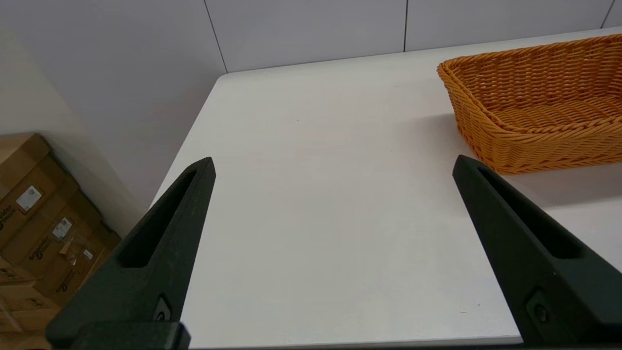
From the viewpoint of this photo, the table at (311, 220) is 14.7 inches away.
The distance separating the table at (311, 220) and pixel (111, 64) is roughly 22.4 inches.
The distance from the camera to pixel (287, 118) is 21.1 inches.
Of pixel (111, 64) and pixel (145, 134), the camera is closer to pixel (111, 64).
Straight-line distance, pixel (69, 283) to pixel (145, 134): 18.7 inches.
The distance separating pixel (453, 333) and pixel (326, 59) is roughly 22.2 inches.
